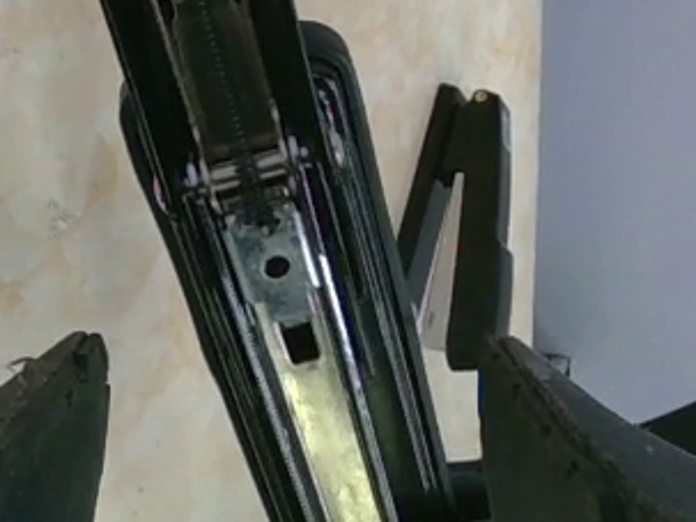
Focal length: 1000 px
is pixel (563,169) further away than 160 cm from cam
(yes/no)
no
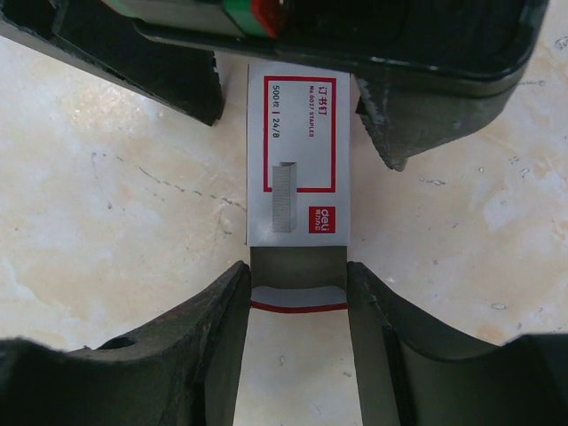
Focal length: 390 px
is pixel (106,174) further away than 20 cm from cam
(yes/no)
no
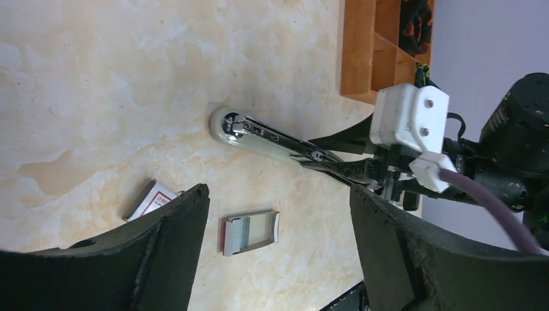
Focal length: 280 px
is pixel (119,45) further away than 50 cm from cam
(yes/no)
no
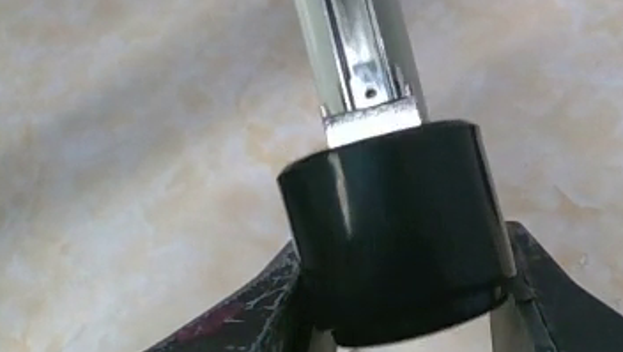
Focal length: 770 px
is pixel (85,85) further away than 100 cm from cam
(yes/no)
no
